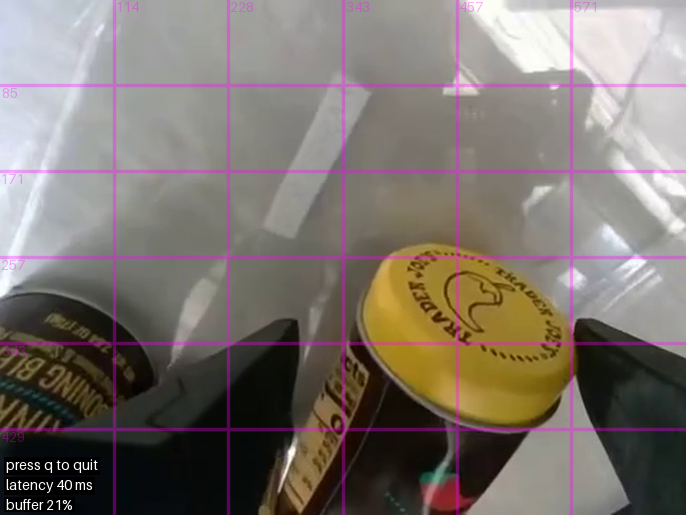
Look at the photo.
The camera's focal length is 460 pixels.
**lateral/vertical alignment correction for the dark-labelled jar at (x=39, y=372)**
Shift it 10cm to the left and 1cm down.

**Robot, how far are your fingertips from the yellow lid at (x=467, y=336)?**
roughly 2cm

